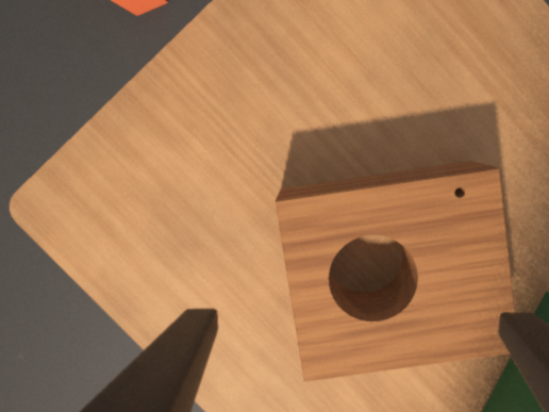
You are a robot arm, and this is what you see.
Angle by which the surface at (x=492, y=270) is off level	0°
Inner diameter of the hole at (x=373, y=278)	4.0 cm
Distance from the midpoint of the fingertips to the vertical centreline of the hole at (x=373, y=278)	2.7 cm
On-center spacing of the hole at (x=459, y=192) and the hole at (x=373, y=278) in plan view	5.4 cm
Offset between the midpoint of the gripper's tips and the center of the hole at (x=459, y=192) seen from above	5.6 cm
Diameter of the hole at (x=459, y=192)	0.5 cm
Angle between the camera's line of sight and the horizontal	78°
